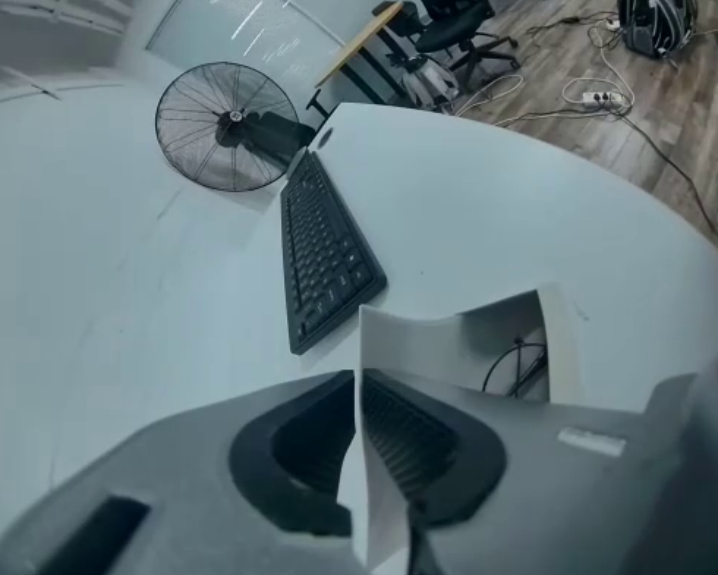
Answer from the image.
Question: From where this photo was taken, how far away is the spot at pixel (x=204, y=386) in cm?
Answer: The depth is 37.1 centimetres.

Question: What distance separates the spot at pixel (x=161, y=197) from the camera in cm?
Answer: Roughly 57.2 centimetres.

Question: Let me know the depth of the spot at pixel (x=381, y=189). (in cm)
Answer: 25.2 centimetres or so.

